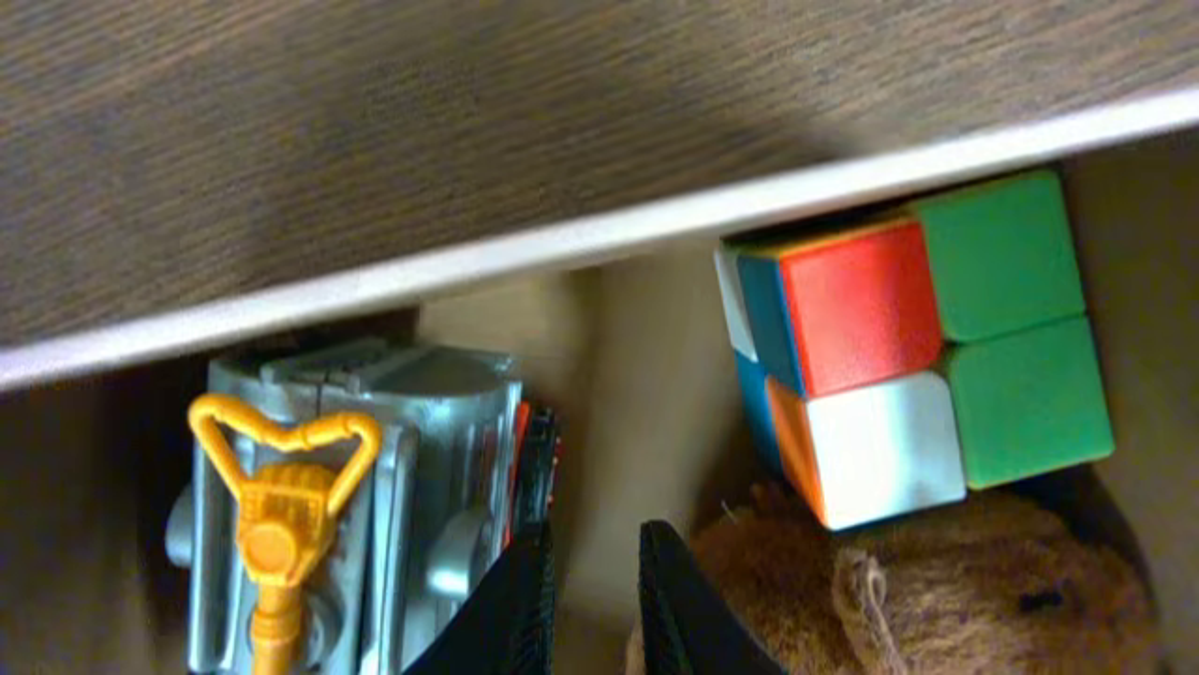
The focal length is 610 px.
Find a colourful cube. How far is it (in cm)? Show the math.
Location: (1025, 383)
Opposite edges: (957, 420), (1101, 384)
Size in pixels = sqrt((1101 - 957)**2 + (420 - 384)**2) = 148 px
Actual size ~ 2.5 cm
Depth = focal length * actual size / size in pixels = 610 * 2.5 / 148 = 10.3 cm
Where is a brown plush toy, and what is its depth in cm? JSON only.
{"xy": [963, 589], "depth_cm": 9.8}
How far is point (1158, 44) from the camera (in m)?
0.147
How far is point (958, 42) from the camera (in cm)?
14.8
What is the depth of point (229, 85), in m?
0.151
